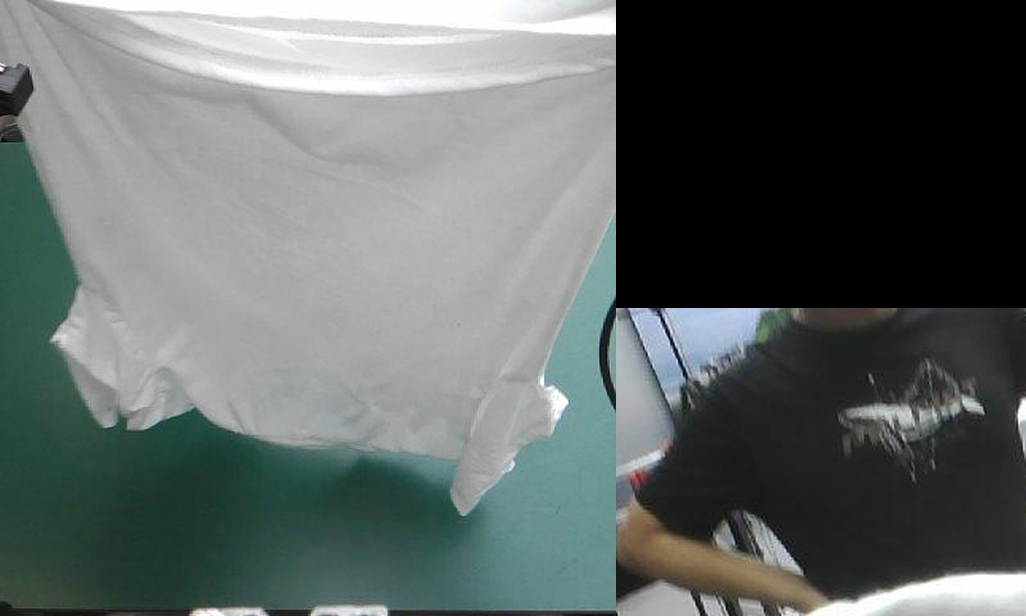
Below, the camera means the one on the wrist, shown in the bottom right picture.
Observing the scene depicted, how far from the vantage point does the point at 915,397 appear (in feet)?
3.068

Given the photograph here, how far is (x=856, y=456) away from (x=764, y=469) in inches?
4.68

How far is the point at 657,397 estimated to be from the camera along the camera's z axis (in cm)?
563.1

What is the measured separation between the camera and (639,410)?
5635 millimetres

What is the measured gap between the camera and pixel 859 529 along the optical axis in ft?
3.208

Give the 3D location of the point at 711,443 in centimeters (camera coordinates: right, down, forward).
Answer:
(-13.6, -2.3, 98.3)

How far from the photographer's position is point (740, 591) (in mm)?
1035

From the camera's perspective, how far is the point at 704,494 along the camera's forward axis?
1000 millimetres

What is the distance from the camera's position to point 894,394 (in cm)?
93.6

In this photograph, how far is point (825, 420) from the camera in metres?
0.943

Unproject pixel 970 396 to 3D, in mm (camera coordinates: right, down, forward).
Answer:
(178, -78, 937)

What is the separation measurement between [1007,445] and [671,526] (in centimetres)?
43.9

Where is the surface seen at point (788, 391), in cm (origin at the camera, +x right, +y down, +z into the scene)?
(-3.9, -8.5, 95.0)

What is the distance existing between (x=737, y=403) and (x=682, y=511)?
0.524ft

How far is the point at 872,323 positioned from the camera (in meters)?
0.920
